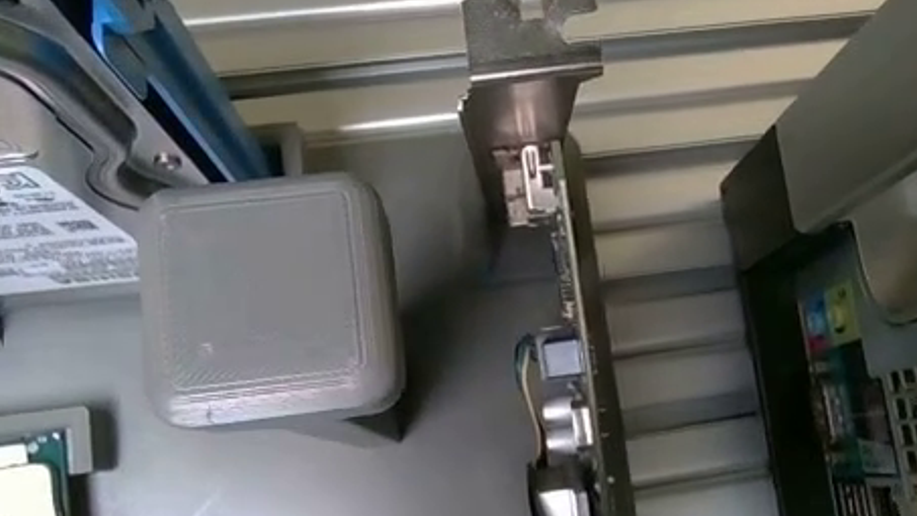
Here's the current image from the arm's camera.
(1) Does reaching the gpu with the camera take a longer move than reaching the grey block at x=268, y=300?
Solution: Yes
(2) In a frame centered on the gpu with image x pointing right, is the x coordinate of the grey block at x=268, y=300 positive or negative?
Solution: Negative
(3) For someone opposite the camera, to bring the grey block at x=268, y=300 closer to the gpu, should I say move it to your right or left?
Solution: Left
